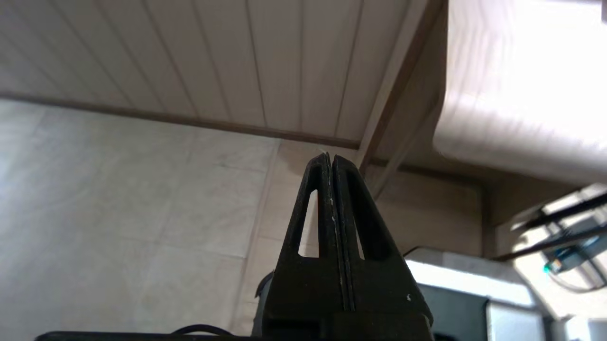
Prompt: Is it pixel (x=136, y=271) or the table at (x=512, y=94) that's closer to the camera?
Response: The closer one is the table at (x=512, y=94).

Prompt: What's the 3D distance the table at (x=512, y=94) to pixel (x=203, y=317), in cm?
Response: I'd say 113.0 cm.

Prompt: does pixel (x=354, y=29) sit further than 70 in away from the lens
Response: no

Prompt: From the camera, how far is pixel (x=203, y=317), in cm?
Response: 108.9 cm from the camera.

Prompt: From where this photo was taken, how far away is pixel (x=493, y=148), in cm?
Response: Maybe 33.8 cm.

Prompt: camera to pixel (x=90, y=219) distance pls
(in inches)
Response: Approximately 49.3 in.

